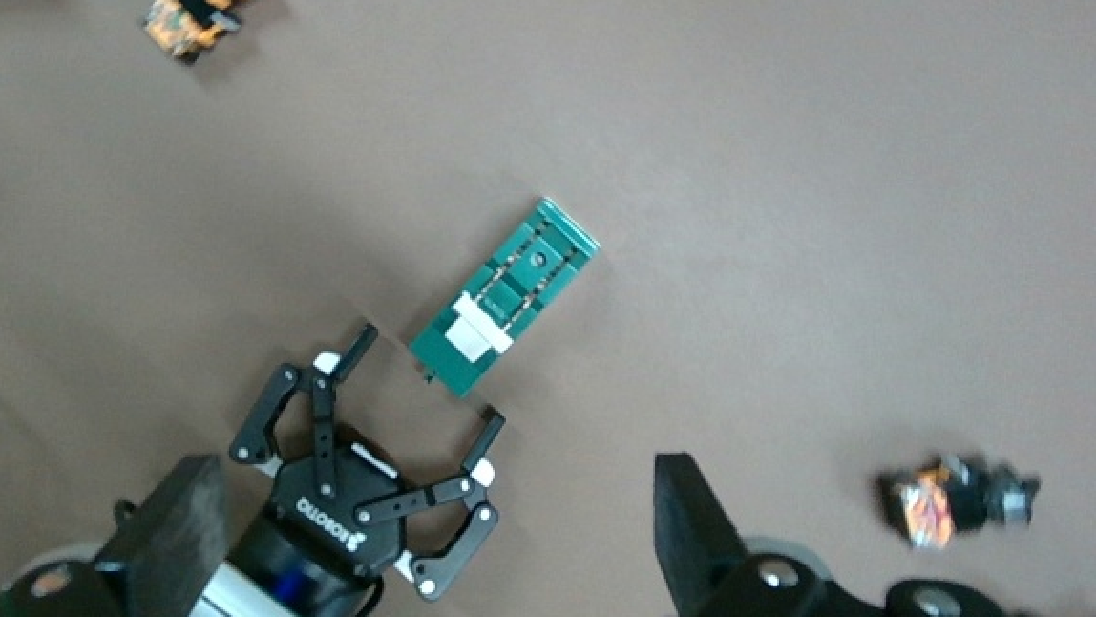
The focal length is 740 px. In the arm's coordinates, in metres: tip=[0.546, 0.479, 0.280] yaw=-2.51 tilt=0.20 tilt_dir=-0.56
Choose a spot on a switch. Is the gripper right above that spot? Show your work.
Switch: pixel (505, 293)
Spot straight below the gripper: (500, 345)
Offset right in the image: about 0.002 m
Offset up in the image: about 0.028 m
Image right, in the arm's axes = (cos(yaw), sin(yaw)) = (cos(-2.51), sin(-2.51)) = (-0.807, -0.590)
Image up, in the arm's axes = (-sin(yaw), cos(yaw)) = (0.590, -0.807)
Move = offset right * image right + offset up * image up = 0.002 * (-0.807, -0.590) + 0.028 * (0.590, -0.807) = (0.015, -0.024) m
Target = tip + move = (0.546, 0.479) + (0.015, -0.024) = (0.561, 0.455) m
Length of the move = sqrt(0.015^2 + (-0.024)^2) = 0.028 m
Lined up (within 0.02 m)? 0.028 >= 0.02, so no
